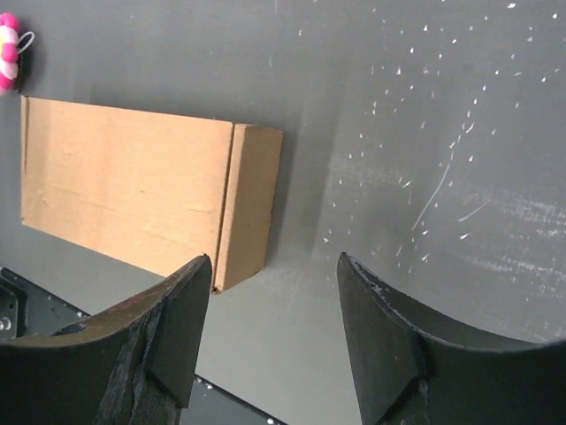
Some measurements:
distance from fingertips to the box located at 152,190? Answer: 4 inches
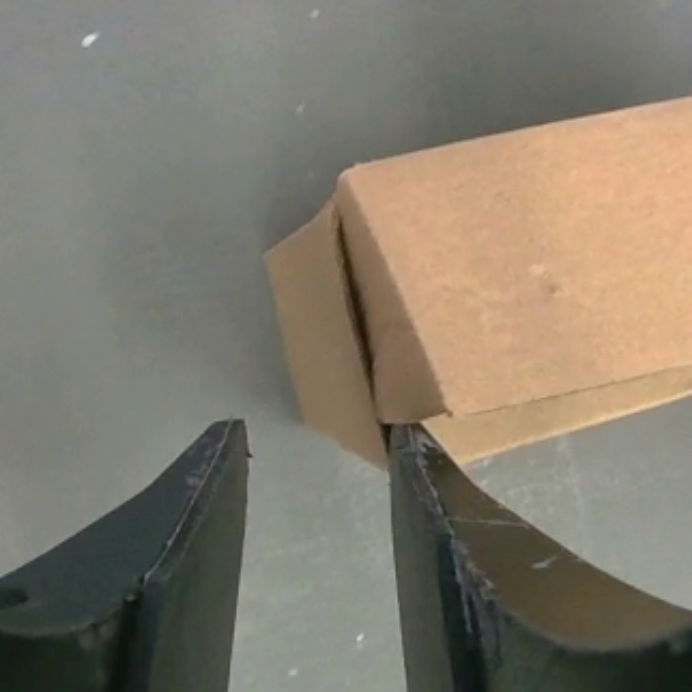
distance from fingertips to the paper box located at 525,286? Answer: 2 inches
